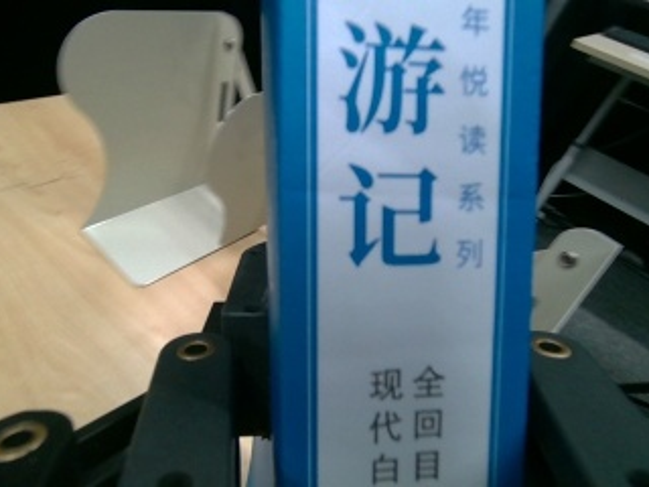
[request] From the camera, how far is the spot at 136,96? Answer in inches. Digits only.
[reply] 13.3
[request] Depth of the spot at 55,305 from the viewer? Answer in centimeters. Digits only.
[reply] 31.1
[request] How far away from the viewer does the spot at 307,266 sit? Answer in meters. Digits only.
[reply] 0.057
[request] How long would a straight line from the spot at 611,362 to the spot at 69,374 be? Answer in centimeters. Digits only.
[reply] 152.3
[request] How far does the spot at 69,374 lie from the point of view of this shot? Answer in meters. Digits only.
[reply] 0.277
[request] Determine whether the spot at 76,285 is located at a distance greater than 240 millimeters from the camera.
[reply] yes
